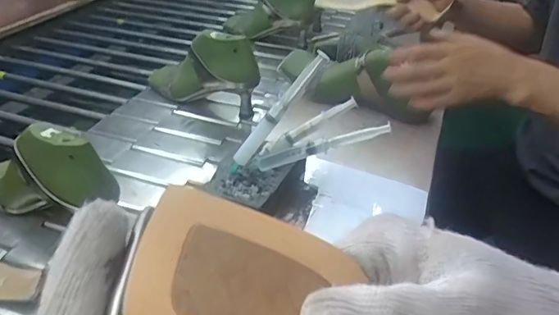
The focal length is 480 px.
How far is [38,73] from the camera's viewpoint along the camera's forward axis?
99.4cm

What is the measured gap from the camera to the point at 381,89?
733mm

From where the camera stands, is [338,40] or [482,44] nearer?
[482,44]

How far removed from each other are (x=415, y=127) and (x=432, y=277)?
0.552m

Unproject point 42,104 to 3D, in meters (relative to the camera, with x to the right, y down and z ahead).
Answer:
(-0.429, -0.095, 0.866)

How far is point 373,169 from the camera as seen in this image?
2.053 ft

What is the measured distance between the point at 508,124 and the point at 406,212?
383mm

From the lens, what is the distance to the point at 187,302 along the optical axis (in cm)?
15.6

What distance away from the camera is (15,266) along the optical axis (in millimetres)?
549

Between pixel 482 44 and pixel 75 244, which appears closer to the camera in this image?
pixel 75 244

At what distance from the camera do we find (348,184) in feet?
2.094

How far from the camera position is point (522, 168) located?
878 millimetres

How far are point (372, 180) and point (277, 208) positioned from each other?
0.510 feet

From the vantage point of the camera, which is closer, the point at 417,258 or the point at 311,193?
the point at 417,258

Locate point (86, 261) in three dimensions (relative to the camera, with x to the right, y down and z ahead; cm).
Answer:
(-6.0, 3.2, 14.9)

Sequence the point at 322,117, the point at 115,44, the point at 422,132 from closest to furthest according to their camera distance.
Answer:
the point at 322,117, the point at 422,132, the point at 115,44

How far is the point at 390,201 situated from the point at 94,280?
0.524 m

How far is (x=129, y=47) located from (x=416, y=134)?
0.716 m

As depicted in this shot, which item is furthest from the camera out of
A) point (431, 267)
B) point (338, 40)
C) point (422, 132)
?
point (338, 40)

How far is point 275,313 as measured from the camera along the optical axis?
0.563 ft

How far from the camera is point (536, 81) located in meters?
0.587

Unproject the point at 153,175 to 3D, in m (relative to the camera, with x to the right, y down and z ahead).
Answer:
(-0.185, 0.026, 0.705)

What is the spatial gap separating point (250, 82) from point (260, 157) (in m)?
0.277
